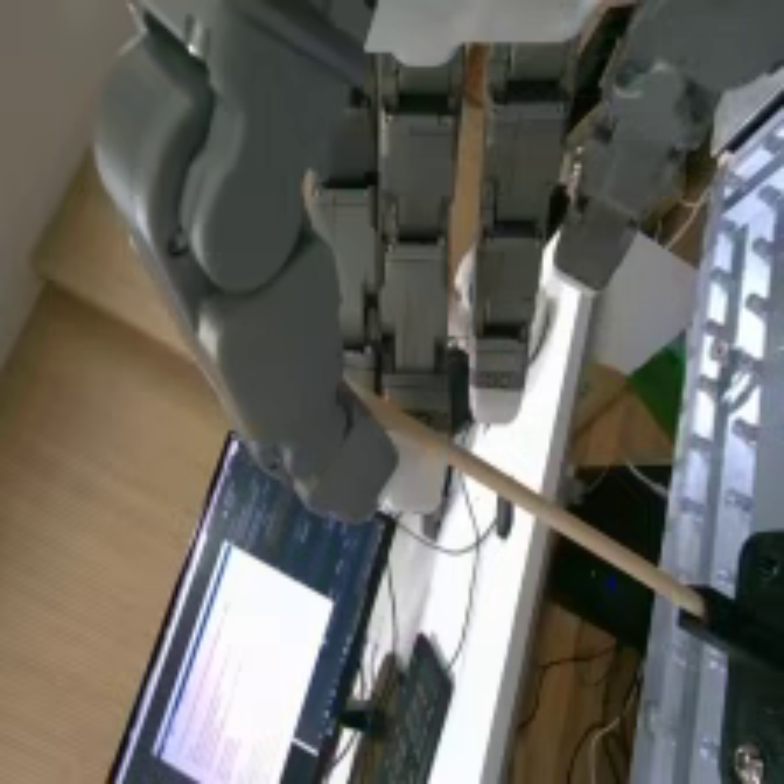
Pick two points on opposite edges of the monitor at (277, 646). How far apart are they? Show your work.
True span ≈ 32.6 cm
Opposite edges: (168, 608), (353, 673)
Span in the image = √((353 - 168)² + (673 - 608)²) = 196 px
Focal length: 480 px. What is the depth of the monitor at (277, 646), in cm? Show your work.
Distance = focal length · true span / span in the image = 480 · 32.6 / 196 = 79.8 cm
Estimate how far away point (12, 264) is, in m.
2.176
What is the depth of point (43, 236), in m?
2.311
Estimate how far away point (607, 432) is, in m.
1.772
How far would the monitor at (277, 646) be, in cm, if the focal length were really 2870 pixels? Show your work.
Distance = focal length · true span / span in the image = 2870 · 32.6 / 196 = 477.4 cm
